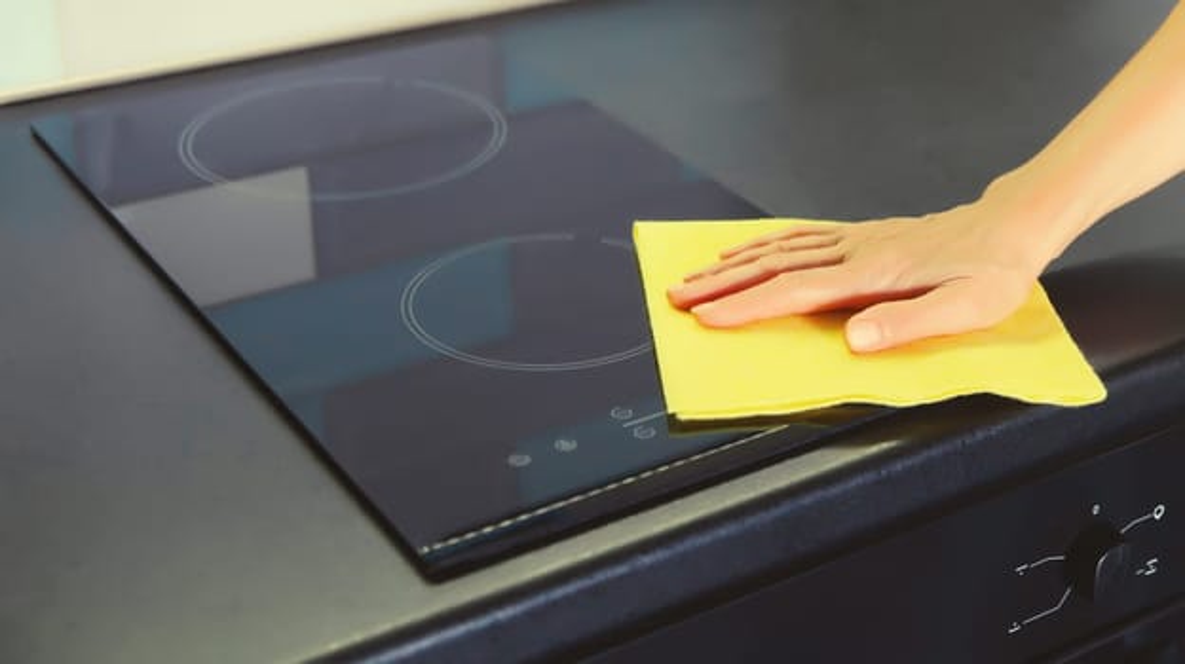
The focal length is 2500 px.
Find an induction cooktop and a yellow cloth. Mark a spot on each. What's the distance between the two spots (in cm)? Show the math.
Induction cooktop: pixel (428, 277), depth ≈ 127.2 cm
Yellow cloth: pixel (825, 353), depth ≈ 117.6 cm
Offset in the image plane ≈ 19.7 cm
Depth offset = 127.2 - 117.6 = 9.6 cm
Total distance = √(offset in the image plane² + depth offset²) = √(19.7² + 9.6²) = 21.9 cm
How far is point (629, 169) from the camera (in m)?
1.388
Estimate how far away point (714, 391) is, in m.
1.151
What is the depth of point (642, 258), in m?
1.267
